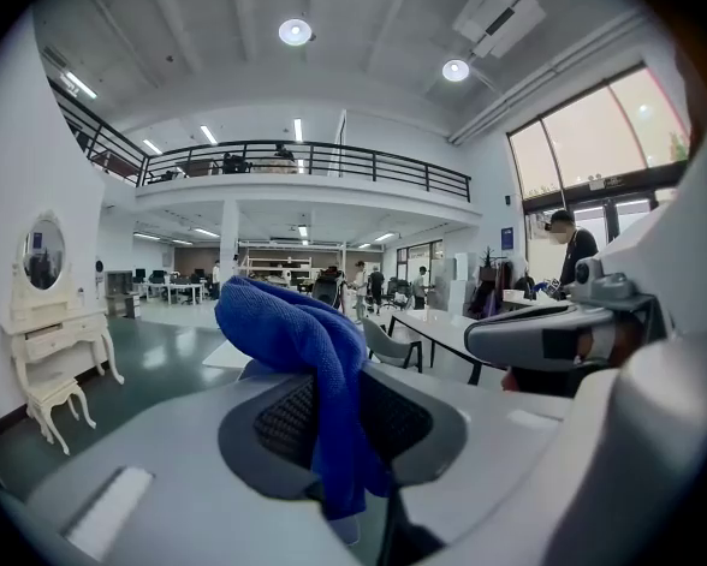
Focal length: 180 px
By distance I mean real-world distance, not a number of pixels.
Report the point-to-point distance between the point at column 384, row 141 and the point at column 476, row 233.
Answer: 10.4 ft
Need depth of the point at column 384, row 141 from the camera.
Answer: 11.7 ft
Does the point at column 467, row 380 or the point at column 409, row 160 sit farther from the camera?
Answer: The point at column 409, row 160
